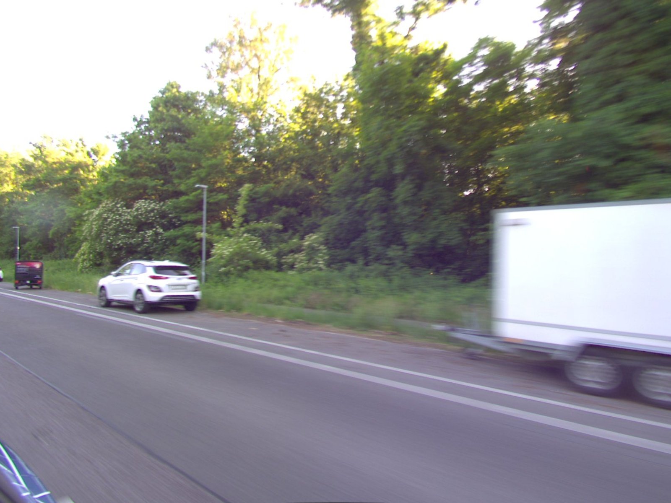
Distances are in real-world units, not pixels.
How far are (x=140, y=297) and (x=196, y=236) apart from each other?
1177 cm

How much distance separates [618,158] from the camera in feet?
30.2

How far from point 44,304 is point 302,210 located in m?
16.8

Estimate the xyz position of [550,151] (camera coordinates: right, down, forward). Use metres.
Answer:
(5.47, -2.48, 10.61)

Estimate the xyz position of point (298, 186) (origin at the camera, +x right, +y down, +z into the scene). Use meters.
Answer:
(-2.41, -4.16, 27.73)

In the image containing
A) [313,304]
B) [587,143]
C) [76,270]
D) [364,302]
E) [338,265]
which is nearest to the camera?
[587,143]

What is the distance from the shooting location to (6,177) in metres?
64.8

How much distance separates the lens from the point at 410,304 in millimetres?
13279

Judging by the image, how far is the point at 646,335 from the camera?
4733 millimetres

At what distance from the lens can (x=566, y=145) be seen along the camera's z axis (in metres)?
9.37

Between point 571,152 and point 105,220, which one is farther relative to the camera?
point 105,220

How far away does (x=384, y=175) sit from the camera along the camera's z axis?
65.3ft

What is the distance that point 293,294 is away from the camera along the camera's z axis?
16.7m

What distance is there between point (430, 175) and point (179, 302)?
44.5 ft

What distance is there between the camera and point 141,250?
27.0 meters

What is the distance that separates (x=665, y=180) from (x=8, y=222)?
7854 cm

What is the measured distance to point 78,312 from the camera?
12631 millimetres

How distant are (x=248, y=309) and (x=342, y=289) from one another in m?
4.16

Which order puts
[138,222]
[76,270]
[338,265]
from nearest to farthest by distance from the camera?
[338,265] < [138,222] < [76,270]

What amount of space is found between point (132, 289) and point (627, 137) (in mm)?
13384

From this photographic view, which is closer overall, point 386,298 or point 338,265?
point 386,298

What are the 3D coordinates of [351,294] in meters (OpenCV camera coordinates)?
(0.59, 1.56, 15.51)

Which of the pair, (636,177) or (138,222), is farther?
(138,222)
